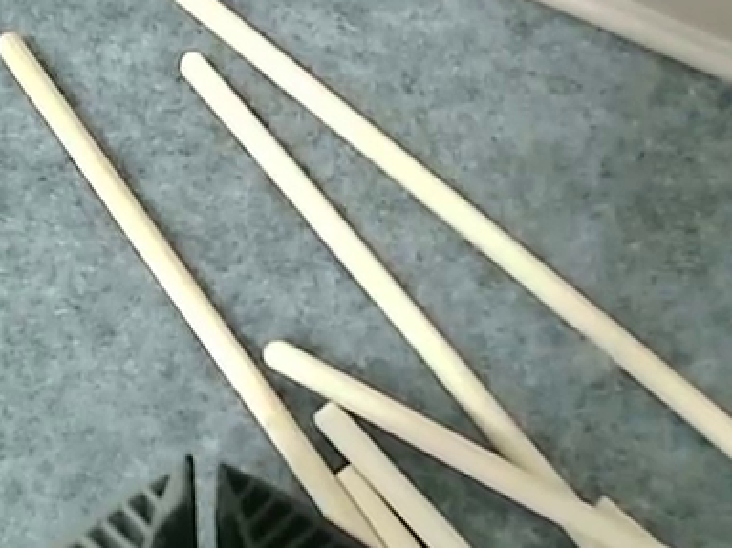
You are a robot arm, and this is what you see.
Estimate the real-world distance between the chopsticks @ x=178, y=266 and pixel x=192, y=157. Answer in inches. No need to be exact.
About 1 in, straight-line.
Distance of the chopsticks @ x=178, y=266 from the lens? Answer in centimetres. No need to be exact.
That's 17 cm.
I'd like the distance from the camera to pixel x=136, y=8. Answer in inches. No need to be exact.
That's 7 in.
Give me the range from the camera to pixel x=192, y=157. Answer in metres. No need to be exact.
0.17 m or so.
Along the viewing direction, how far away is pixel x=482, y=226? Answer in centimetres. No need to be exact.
Around 17 cm.
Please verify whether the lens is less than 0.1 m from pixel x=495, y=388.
no
